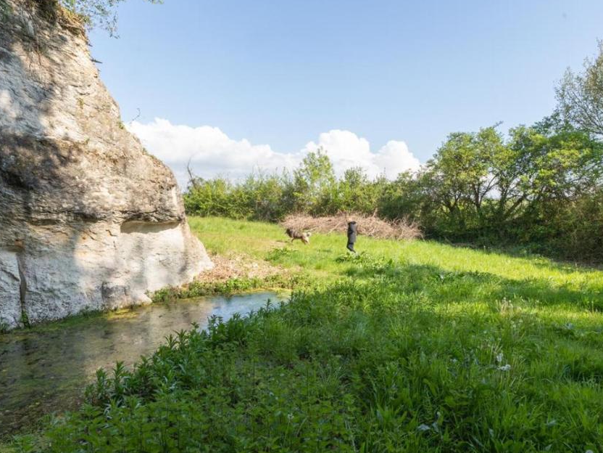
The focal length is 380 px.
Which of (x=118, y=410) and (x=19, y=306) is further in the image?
(x=19, y=306)

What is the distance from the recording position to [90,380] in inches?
197

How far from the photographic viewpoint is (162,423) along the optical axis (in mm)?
2719

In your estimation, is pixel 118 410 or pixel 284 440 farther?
pixel 118 410

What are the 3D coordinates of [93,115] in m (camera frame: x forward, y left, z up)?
(9.60, 4.88, 2.60)

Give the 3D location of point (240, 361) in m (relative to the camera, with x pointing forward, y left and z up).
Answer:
(4.52, 0.70, -1.60)

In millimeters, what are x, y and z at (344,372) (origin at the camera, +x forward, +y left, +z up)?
(4159, -498, -1625)

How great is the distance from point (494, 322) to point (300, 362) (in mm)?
3160

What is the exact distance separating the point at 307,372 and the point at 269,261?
9.30 meters

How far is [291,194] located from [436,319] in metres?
24.7

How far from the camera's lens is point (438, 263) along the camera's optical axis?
12613 mm

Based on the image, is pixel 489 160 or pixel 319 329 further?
pixel 489 160

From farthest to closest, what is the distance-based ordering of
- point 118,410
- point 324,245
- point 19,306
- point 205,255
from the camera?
point 324,245
point 205,255
point 19,306
point 118,410

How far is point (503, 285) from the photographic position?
8.58 m

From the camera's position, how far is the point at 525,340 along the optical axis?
15.3 feet

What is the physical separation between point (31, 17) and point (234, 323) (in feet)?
27.2

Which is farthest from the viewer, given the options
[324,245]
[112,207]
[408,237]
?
[408,237]

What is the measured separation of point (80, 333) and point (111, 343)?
924mm

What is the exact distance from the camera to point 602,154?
18.4m

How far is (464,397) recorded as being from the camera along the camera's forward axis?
308cm

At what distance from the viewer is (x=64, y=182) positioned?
8.27 meters

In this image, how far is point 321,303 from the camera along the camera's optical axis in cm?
700

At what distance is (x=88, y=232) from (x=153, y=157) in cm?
290
